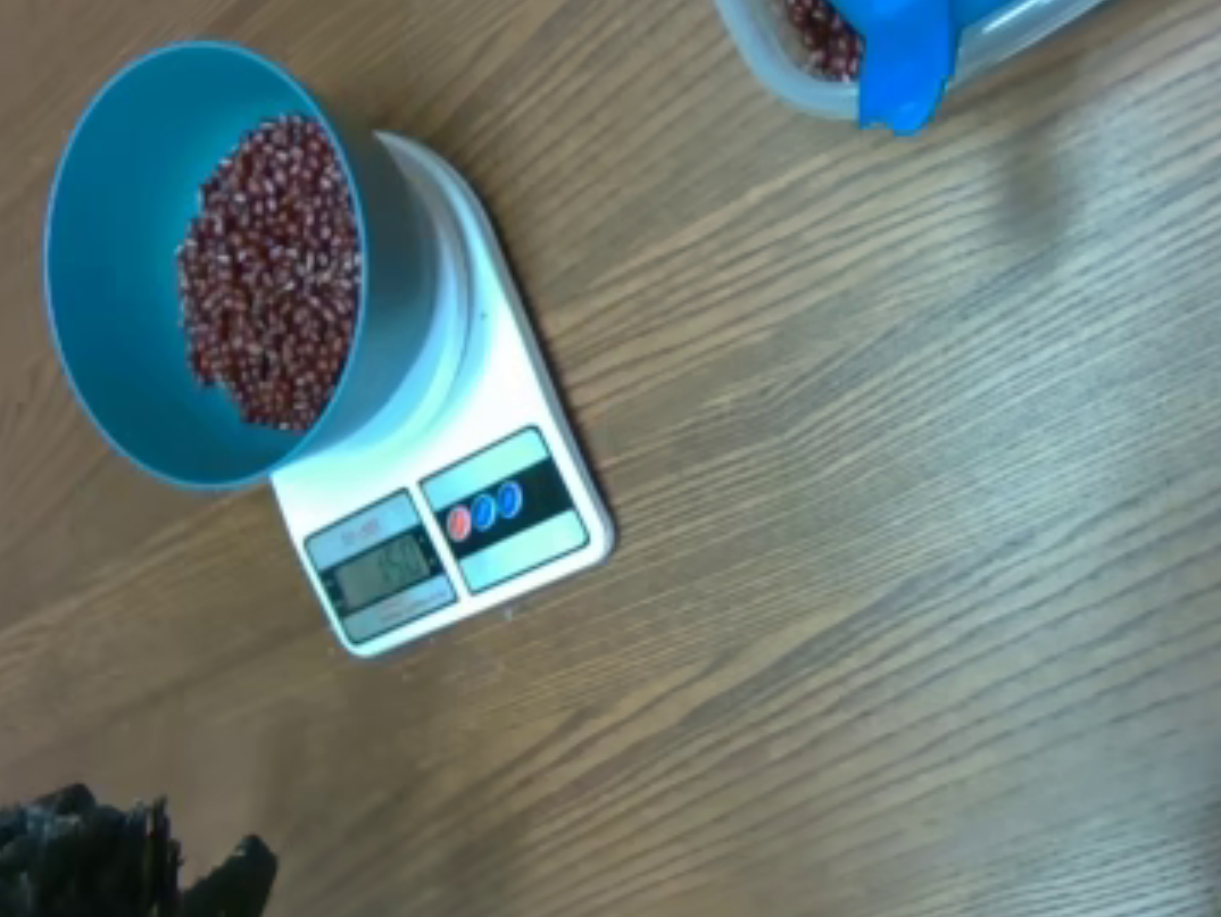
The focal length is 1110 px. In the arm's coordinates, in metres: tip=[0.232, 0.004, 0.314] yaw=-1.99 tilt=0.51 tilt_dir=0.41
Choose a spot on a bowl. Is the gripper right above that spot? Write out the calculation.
Bowl: pixel (172, 114)
Spot straight below the gripper: (1070, 486)
Offset right in the image ~ -0.344 m
Offset up in the image ~ 0.140 m
Image right, in the arm's axes = (cos(yaw), sin(yaw)) = (cos(-1.99), sin(-1.99)) = (-0.407, -0.913)
Image up, in the arm's axes = (-sin(yaw), cos(yaw)) = (0.913, -0.407)
Move = offset right * image right + offset up * image up = -0.344 * (-0.407, -0.913) + 0.140 * (0.913, -0.407) = (0.268, 0.257) m
Goal = tip + move = (0.232, 0.004) + (0.268, 0.257) = (0.500, 0.261) m
Distance to move = sqrt(0.268**2 + 0.257**2) = 0.371 m
Lined up (within 0.02 m)? 0.371 >= 0.02, so no
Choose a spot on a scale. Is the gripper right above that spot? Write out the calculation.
Scale: pixel (445, 516)
Spot straight below the gripper: (1070, 486)
Offset right in the image ~ -0.257 m
Offset up in the image ~ -0.025 m
Image right, in the arm's axes = (cos(yaw), sin(yaw)) = (cos(-1.99), sin(-1.99)) = (-0.407, -0.913)
Image up, in the arm's axes = (-sin(yaw), cos(yaw)) = (0.913, -0.407)
Move = offset right * image right + offset up * image up = -0.257 * (-0.407, -0.913) + (-0.025) * (0.913, -0.407) = (0.082, 0.245) m
Goal = tip + move = (0.232, 0.004) + (0.082, 0.245) = (0.314, 0.249) m
Distance to move = sqrt(0.082**2 + 0.245**2) = 0.258 m
Lined up (within 0.02 m)? 0.258 >= 0.02, so no
